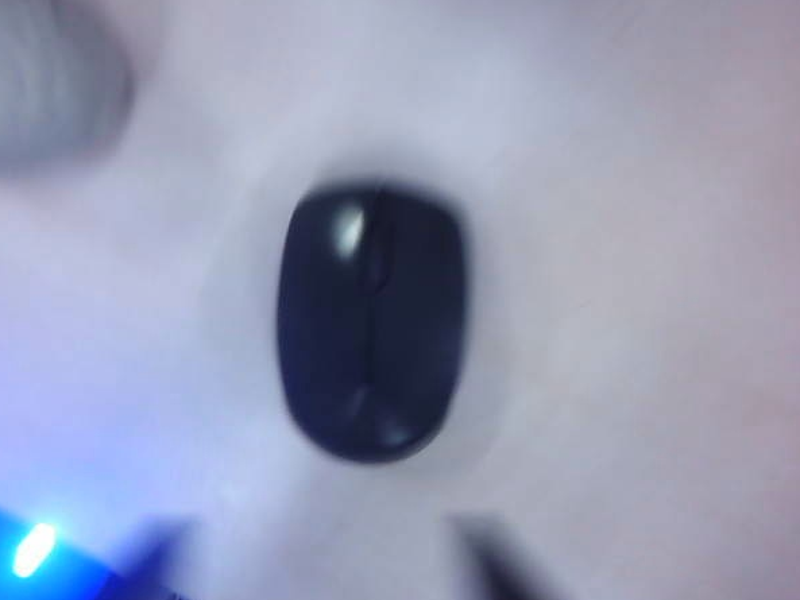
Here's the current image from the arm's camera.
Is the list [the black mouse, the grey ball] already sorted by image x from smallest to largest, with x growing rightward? no
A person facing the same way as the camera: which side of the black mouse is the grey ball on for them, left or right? left
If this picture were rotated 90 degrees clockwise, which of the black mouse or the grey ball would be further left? the black mouse
